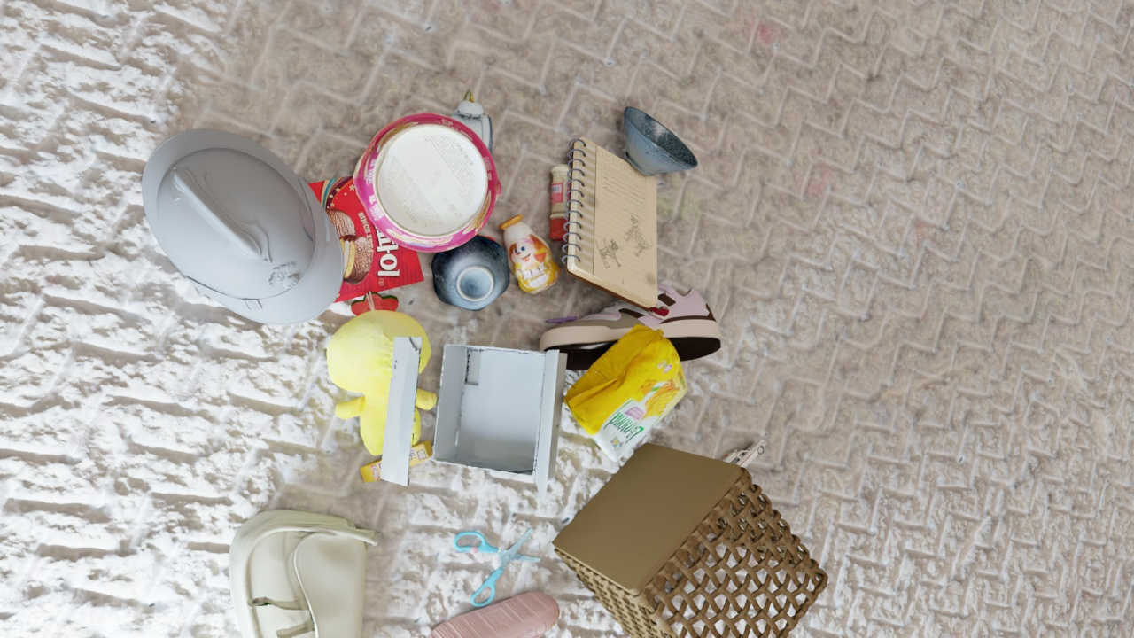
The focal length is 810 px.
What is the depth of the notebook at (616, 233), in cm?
115.4
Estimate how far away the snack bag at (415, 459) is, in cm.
108.3
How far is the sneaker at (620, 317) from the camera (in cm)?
119.3
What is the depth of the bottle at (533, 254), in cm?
113.8
